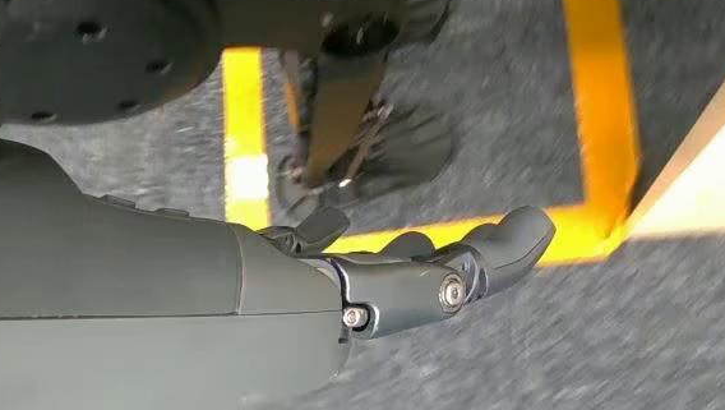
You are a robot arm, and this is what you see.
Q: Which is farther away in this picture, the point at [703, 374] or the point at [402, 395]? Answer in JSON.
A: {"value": "point at [402, 395]"}
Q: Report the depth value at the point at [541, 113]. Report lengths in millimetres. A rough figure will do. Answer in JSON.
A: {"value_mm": 585}
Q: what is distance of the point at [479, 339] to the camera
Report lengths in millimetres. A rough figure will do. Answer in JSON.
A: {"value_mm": 599}
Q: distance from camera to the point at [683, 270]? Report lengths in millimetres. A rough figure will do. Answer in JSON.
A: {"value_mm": 536}
